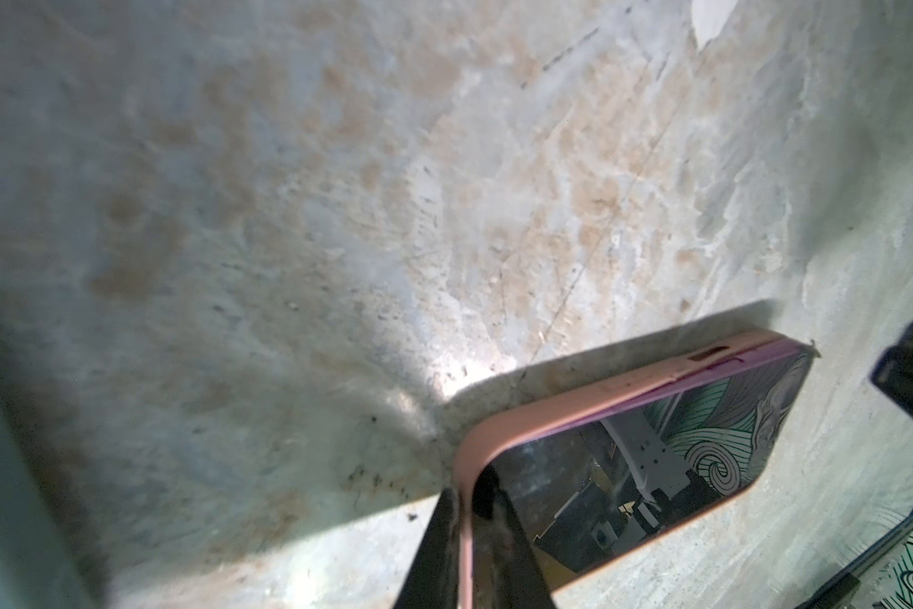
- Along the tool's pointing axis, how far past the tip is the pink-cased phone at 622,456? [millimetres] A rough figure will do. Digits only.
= 16
